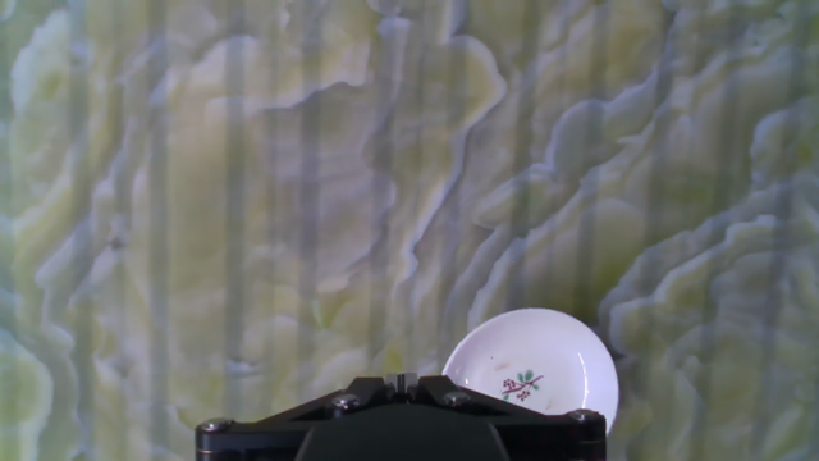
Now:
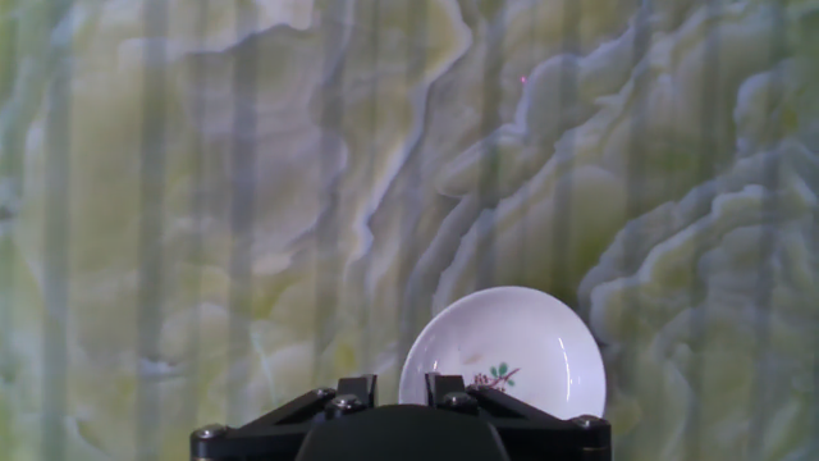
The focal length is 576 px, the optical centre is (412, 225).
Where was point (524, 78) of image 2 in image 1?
[553, 122]
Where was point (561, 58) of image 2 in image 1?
[587, 103]
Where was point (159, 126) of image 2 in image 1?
[240, 170]
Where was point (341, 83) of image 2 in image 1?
[390, 131]
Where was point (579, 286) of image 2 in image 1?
[599, 304]
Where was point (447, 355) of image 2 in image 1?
[479, 363]
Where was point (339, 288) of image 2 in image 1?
[388, 305]
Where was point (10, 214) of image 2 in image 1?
[122, 244]
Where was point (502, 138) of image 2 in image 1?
[532, 176]
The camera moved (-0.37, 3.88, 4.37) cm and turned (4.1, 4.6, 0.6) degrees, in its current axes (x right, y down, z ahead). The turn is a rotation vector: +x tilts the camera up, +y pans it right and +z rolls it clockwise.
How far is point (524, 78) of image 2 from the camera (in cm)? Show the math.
In image 1: (553, 122)
Lens distortion: small
With the camera's turn undone = (553, 122) rotated by (-4.1, -4.6, -0.6) degrees = (503, 164)
Shift in y = 164 - 78 = 86 px
Pixels from centre = 164 - 225 = -61 px
Depth = (focal length × move down - pixels from centre × move ahead) / shift = (576 × 3.88 - (-61) × 4.37) / 86 = (2234.88 - (-266.57)) / 86 = 2501.45 / 86 = 29.1 cm
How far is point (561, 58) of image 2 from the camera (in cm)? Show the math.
In image 1: (587, 103)
Lens distortion: small
With the camera's turn undone = (587, 103) rotated by (-4.1, -4.6, -0.6) degrees = (535, 146)
Shift in y = 146 - 58 = 88 px
Pixels from centre = 146 - 225 = -79 px
Depth = (focal length × move down - pixels from centre × move ahead) / shift = (576 × 3.88 - (-79) × 4.37) / 88 = (2234.88 - (-345.23)) / 88 = 2580.11 / 88 = 29.3 cm
